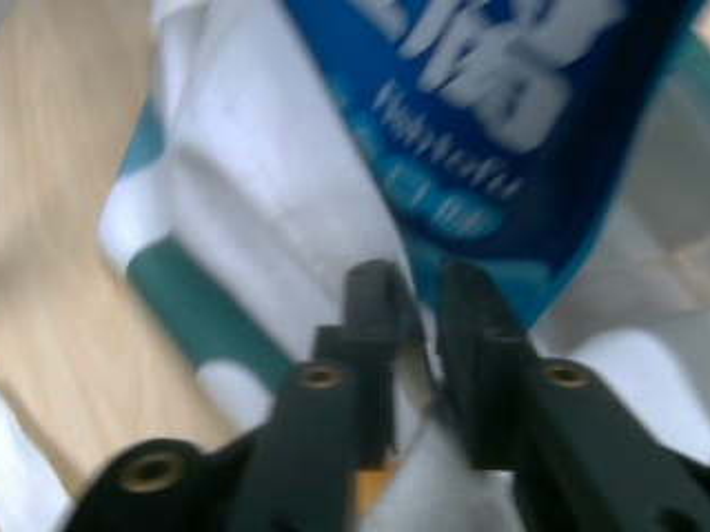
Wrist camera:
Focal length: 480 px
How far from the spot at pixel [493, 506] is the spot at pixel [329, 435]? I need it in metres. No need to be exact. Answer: 0.04 metres
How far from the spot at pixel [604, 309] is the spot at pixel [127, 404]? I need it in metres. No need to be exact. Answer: 0.20 metres
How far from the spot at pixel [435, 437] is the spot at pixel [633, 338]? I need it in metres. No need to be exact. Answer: 0.16 metres
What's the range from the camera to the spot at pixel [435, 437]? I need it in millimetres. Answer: 81 millimetres
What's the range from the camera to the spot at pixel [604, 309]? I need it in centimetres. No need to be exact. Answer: 21 centimetres
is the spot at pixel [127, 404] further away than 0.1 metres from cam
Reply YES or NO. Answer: YES
